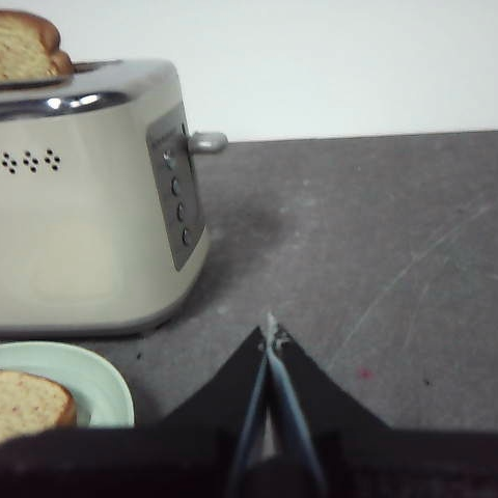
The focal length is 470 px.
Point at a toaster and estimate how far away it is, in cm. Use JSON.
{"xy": [65, 198], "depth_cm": 28.6}
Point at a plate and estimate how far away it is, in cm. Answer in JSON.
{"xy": [97, 379], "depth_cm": 29.8}
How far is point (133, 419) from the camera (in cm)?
26.1
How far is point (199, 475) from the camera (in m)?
0.053
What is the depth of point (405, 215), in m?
0.488
